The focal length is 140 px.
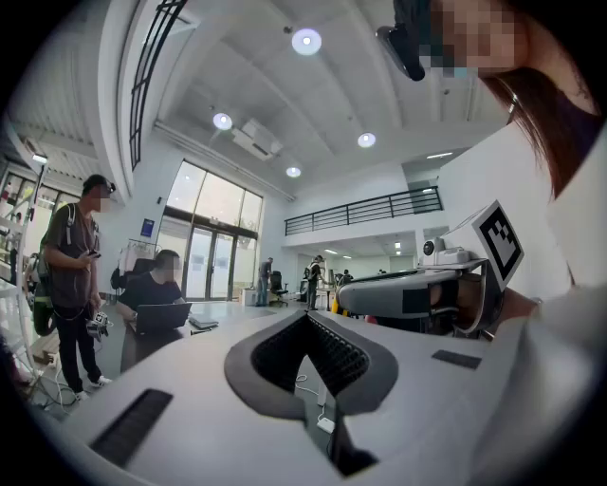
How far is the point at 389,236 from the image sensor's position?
4208 mm

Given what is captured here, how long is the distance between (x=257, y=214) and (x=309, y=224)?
2.102 metres

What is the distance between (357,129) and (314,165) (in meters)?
2.186

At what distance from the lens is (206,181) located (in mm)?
3966

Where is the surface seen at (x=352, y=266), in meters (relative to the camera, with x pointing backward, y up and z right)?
(-7.280, -1.285, 2.488)

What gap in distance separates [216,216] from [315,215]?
11.614ft

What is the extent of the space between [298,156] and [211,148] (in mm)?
3070

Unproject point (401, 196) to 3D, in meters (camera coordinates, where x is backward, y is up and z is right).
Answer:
(-3.769, 1.366, 2.929)

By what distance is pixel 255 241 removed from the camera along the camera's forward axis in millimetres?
5284

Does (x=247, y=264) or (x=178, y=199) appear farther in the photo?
(x=247, y=264)

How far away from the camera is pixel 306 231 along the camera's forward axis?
18.552ft

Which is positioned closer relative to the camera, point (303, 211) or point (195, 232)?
point (195, 232)

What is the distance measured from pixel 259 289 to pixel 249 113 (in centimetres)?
545.6

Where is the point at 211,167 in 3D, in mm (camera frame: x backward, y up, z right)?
(-3971, 2482, -3101)

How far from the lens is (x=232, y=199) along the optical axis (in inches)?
185.44

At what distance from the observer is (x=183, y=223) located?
3390mm

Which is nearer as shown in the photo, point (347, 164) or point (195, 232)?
point (195, 232)

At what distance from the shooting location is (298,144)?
4518 mm

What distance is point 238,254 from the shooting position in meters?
4.689

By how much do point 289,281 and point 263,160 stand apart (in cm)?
496.3

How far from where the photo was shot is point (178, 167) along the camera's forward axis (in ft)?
10.220
